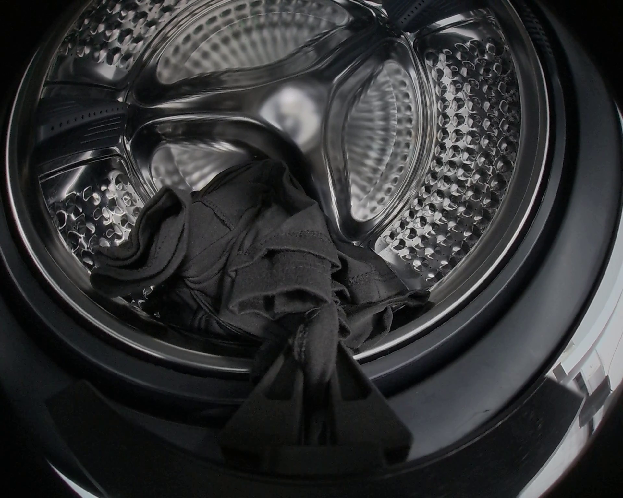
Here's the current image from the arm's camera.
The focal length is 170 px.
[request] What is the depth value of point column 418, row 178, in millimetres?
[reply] Depth: 264 millimetres.
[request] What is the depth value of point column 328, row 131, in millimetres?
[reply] Depth: 201 millimetres.
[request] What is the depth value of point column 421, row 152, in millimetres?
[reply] Depth: 248 millimetres.
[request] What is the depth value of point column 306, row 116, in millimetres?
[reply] Depth: 183 millimetres.
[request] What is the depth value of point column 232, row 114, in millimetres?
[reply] Depth: 171 millimetres.
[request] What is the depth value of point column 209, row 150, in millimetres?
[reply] Depth: 204 millimetres.
